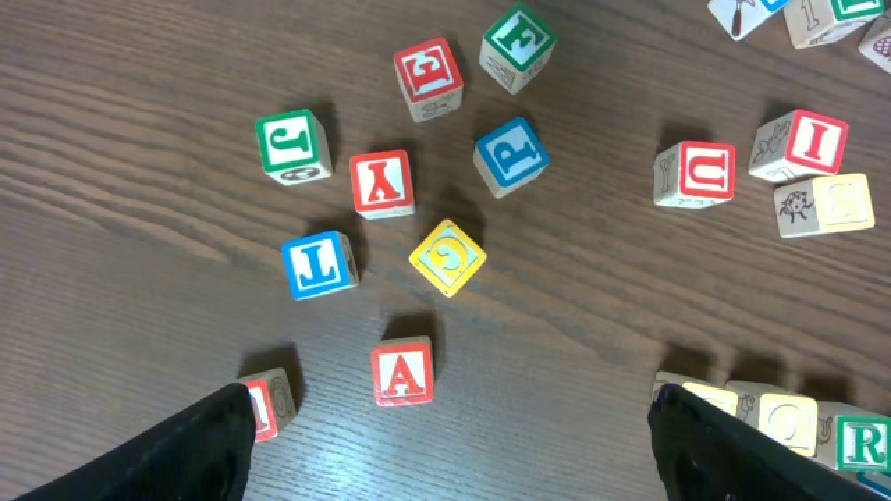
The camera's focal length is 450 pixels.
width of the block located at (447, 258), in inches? 1.2 in, roughly.
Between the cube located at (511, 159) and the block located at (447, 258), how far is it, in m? That's roughly 0.062 m.
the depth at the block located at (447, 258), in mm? About 233 mm from the camera.
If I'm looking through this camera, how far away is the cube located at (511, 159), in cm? I'd say 23.7 cm.
